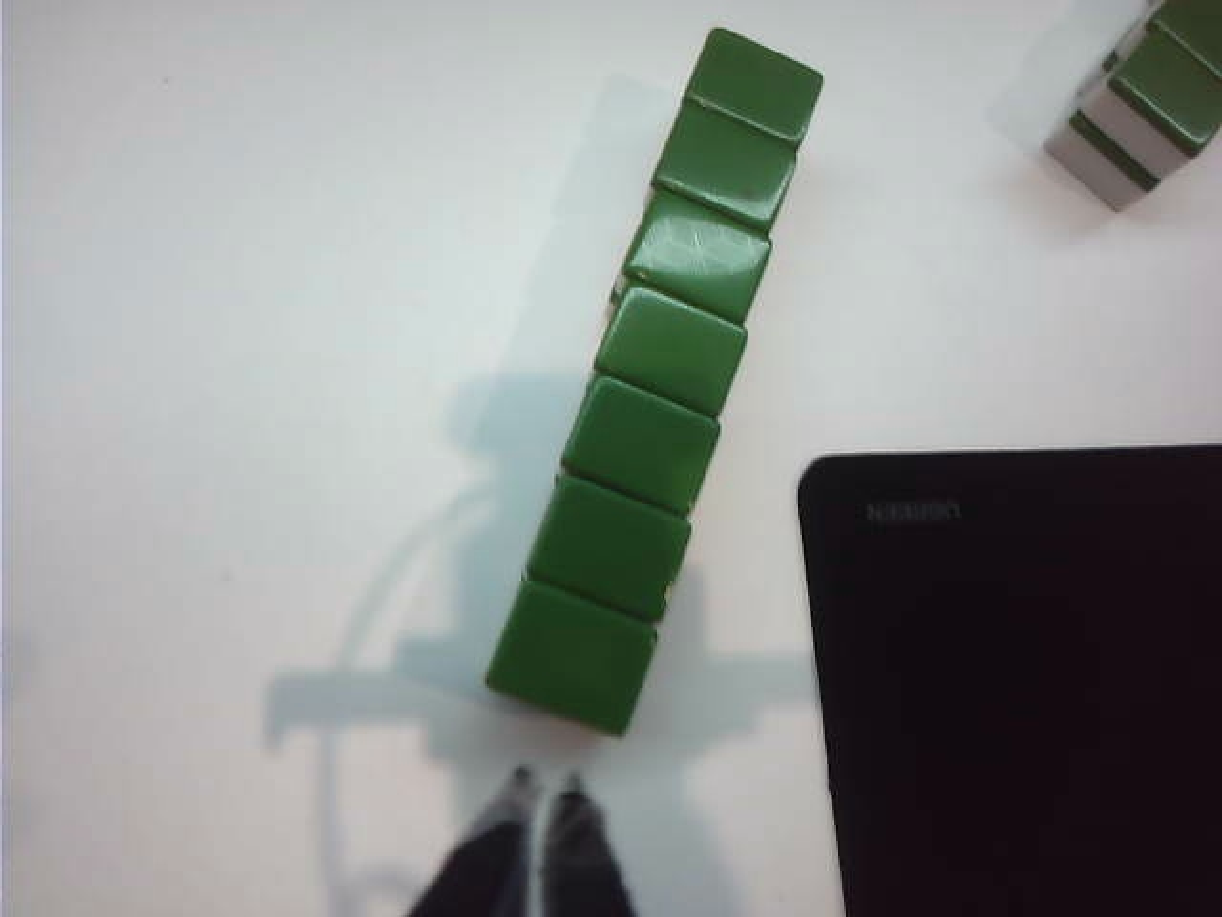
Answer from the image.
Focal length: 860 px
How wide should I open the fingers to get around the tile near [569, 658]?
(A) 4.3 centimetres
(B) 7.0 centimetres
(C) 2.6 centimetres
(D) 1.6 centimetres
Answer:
A
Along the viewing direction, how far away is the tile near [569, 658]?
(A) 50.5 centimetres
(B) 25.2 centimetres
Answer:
B
